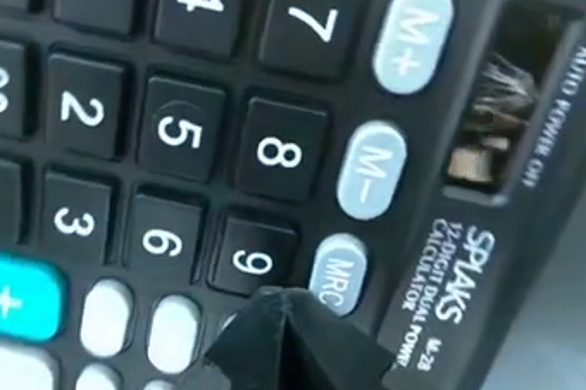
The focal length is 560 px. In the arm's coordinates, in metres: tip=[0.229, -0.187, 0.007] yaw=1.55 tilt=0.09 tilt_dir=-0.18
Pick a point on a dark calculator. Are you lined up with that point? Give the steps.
Dark calculator: at (180, 130)
Going straight down, the gripper lands at: (286, 309)
Error right in the image ≈ -0.021 m
Error up in the image ≈ 0.036 m
Image right, in the arm's axes = (cos(yaw), sin(yaw)) = (cos(1.55), sin(1.55)) = (0.021, 1.000)
Image up, in the arm's axes = (-sin(yaw), cos(yaw)) = (-1.000, 0.021)
Move = error right × image right + error up × image up = -0.021 × (0.021, 1.000) + 0.036 × (-1.000, 0.021) = (-0.036, -0.020) m
New position = tip + move = (0.229, -0.187) + (-0.036, -0.020) = (0.193, -0.207) m
Distance to move = √((-0.036)² + (-0.020)²) = 0.041 m
Lined up (within 0.02 m)? 0.041 ≥ 0.02, so no
